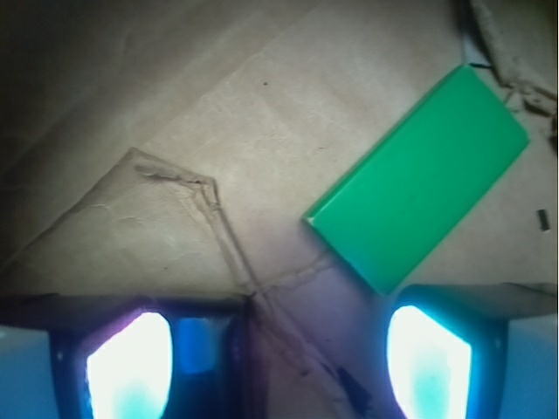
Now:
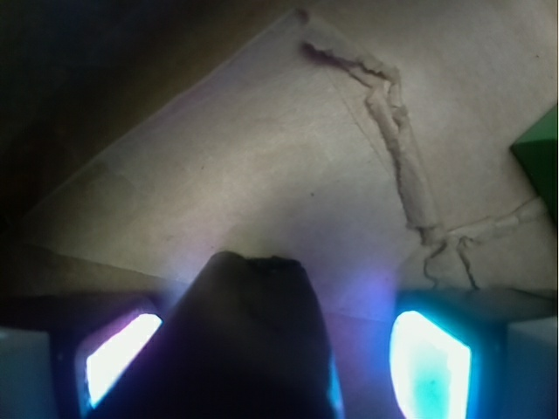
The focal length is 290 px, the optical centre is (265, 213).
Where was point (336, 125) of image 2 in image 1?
[177, 218]
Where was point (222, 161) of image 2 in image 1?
[99, 252]
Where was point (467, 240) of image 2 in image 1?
[279, 288]
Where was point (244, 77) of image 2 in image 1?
[109, 190]
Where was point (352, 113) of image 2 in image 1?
[187, 209]
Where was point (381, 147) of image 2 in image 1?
[209, 230]
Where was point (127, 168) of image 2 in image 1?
[33, 264]
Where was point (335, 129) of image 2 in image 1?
[177, 221]
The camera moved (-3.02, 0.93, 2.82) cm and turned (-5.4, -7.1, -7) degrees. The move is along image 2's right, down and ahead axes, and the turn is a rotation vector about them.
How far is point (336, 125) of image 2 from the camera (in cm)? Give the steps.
Match in image 1: (177, 218)
Lens distortion: small
Without the rotation = (177, 218) rotated by (5.4, 7.1, 7) degrees = (216, 183)
Shift in x = 216 - 336 = -120 px
Pixels from centre = 216 - 265 = -49 px
Depth = (focal length * move right - pixels from centre * move ahead) / shift = (290 * (-3.02) - (-49) * 2.82) / (-120) = (-875.8 - (-138.18)) / (-120) = -737.62 / (-120) = 6.1 cm
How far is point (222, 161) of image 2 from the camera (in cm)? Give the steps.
Match in image 1: (99, 252)
Lens distortion: small
Without the rotation = (99, 252) rotated by (5.4, 7.1, 7) degrees = (143, 206)
Shift in x = 143 - 222 = -79 px
Pixels from centre = 143 - 265 = -122 px
Depth = (focal length * move right - pixels from centre * move ahead) / shift = (290 * (-3.02) - (-122) * 2.82) / (-79) = (-875.8 - (-344.04)) / (-79) = -531.76 / (-79) = 6.7 cm
